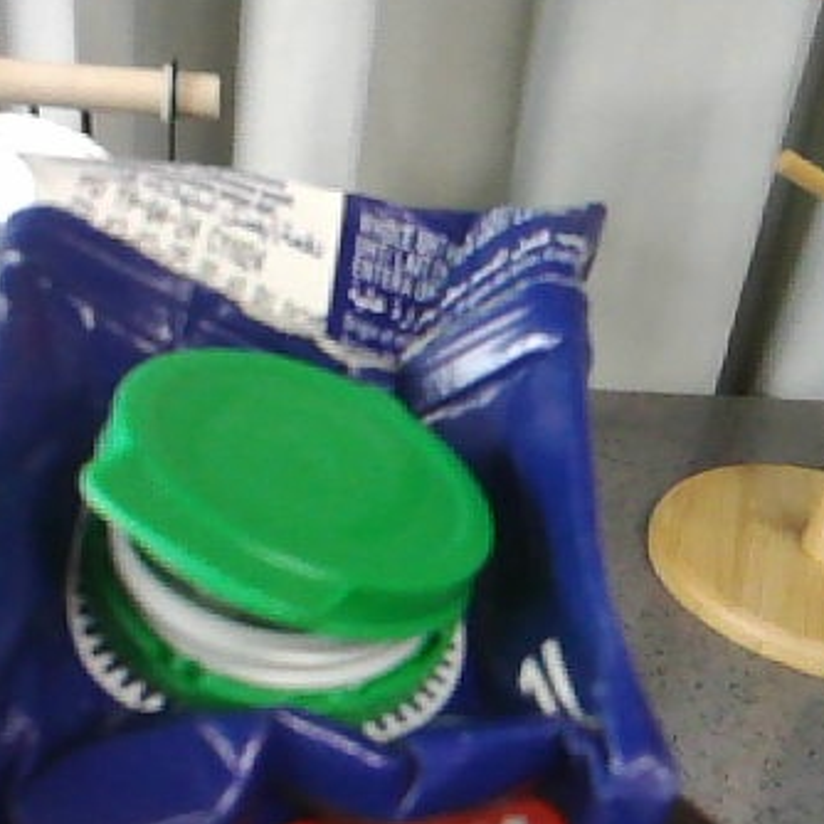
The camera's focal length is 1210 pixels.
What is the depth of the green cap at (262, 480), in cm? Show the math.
Real size ≈ 2.6 cm
Opposite edges: (109, 417), (478, 570)
Size in pixels = √((478 - 109)² + (570 - 417)²) = 399 px
Distance from the camera = focal length · real size / size in pixels = 1210 · 2.6 / 399 = 7.9 cm
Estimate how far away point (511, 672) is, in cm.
8.3
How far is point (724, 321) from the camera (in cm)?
56.4
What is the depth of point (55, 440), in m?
0.08
